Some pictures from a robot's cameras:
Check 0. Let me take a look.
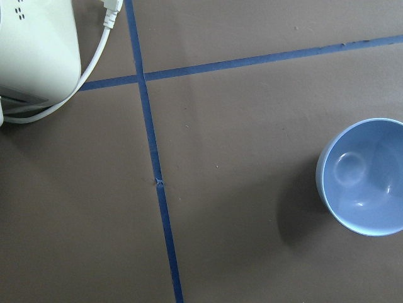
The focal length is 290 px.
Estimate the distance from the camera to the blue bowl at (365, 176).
Maybe 0.368 metres.
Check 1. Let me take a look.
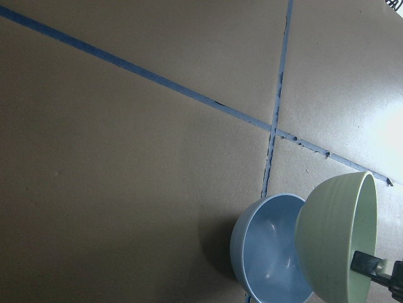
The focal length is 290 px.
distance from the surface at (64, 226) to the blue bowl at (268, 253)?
My estimate is 0.251 metres.
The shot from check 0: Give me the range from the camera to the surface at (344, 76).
0.375 metres, roughly.
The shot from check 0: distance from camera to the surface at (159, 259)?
It's 0.370 metres away.
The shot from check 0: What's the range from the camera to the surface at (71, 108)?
I'd estimate 0.359 metres.
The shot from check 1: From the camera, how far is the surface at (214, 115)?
0.384 metres.
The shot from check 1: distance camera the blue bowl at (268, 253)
Estimated at 0.387 metres.
